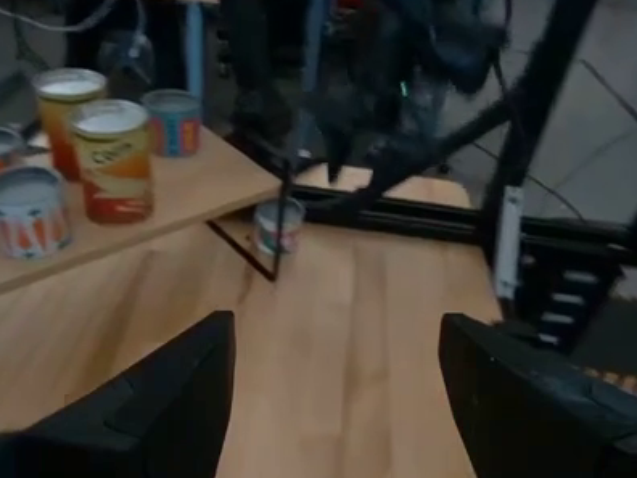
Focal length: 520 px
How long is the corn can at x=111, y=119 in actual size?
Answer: Approximately 0.115 m.
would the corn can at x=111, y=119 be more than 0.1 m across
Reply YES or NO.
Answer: NO
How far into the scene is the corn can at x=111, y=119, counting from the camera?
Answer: I'd estimate 0.465 m.
